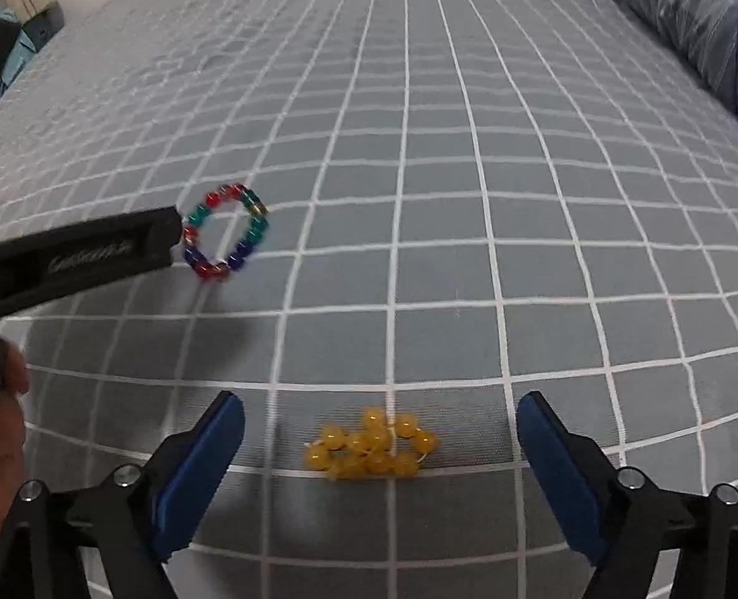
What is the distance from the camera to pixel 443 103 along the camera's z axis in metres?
0.28

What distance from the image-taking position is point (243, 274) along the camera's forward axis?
195 mm

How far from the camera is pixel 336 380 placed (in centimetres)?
15.9

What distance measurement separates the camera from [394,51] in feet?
1.13

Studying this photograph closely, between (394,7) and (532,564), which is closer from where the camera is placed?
(532,564)

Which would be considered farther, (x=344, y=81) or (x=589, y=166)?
(x=344, y=81)

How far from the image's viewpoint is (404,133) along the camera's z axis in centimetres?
25.3

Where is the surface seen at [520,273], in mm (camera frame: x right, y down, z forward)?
(74, -13, 179)

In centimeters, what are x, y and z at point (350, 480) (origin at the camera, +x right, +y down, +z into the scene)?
(-0.8, 7.0, 13.7)

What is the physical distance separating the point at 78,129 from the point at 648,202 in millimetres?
591

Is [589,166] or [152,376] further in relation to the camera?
[589,166]

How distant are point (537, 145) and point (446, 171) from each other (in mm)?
76

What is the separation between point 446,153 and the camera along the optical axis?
9.27 inches

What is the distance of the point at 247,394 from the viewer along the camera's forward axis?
0.521 feet

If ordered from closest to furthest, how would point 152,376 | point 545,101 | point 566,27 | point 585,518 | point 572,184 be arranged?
point 585,518
point 152,376
point 572,184
point 545,101
point 566,27

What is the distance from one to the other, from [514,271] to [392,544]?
136 millimetres

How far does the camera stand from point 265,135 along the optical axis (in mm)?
268

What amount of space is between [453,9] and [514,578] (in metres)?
0.60

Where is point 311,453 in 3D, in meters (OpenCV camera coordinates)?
(-0.023, 0.060, 0.140)

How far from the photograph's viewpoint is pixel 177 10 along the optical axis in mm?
539

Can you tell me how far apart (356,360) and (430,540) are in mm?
81

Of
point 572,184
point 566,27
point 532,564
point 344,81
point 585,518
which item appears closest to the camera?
point 585,518

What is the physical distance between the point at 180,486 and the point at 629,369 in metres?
0.18
